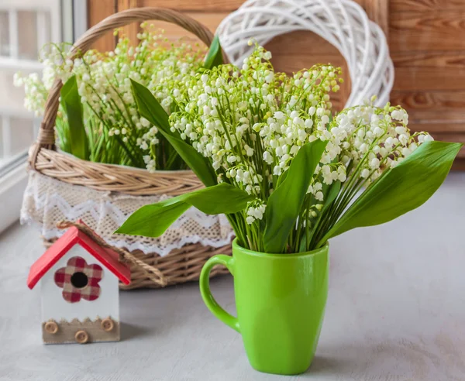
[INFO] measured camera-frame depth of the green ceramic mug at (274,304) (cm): 83
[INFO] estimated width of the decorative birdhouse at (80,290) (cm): 9
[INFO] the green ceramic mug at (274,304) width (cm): 13
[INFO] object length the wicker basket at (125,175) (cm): 27
